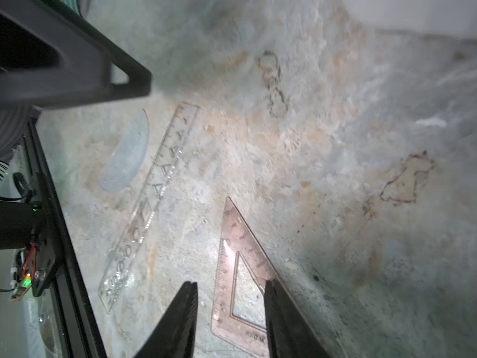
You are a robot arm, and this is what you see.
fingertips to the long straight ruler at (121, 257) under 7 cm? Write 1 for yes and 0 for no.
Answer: 0
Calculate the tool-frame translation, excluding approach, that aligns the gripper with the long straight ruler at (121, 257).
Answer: 10.8 cm left, then 7.2 cm down
